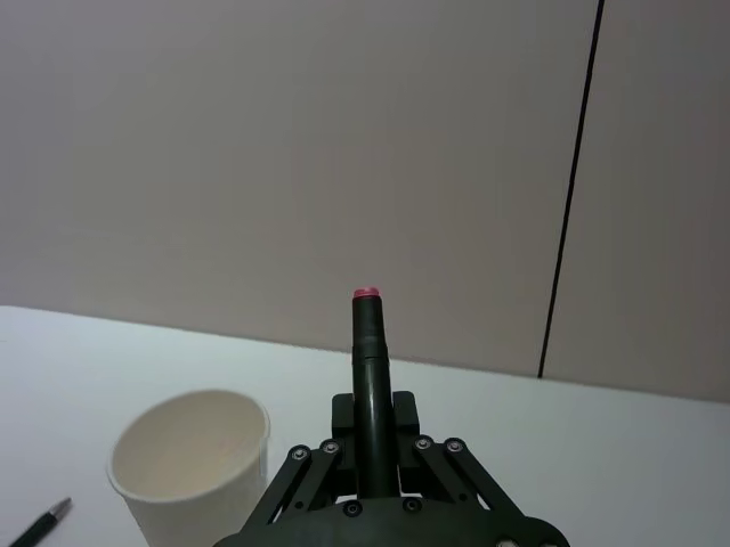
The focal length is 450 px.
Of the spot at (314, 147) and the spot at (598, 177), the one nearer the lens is the spot at (598, 177).
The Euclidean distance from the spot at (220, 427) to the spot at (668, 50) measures 17.1 inches.
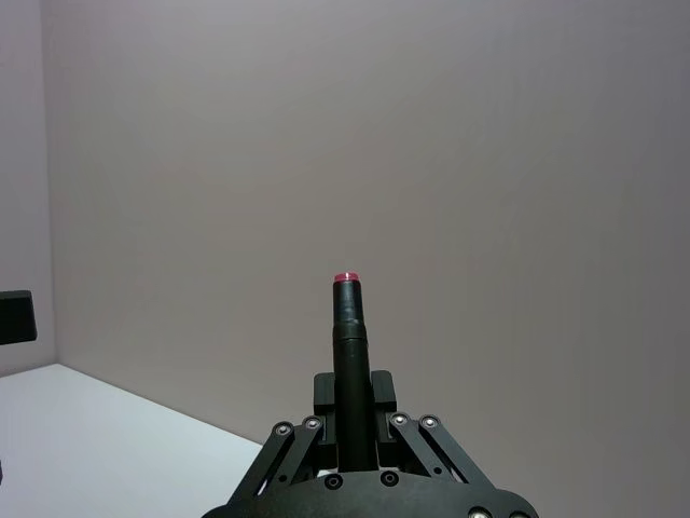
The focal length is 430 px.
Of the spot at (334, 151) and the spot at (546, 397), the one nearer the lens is the spot at (546, 397).
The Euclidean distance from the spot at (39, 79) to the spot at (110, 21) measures 7.1 inches.
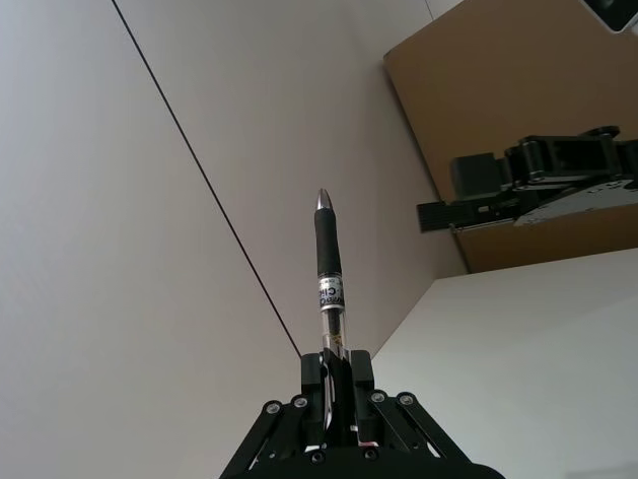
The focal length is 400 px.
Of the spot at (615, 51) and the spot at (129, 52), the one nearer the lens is the spot at (129, 52).
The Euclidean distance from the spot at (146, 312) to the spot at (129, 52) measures 13.2 inches.
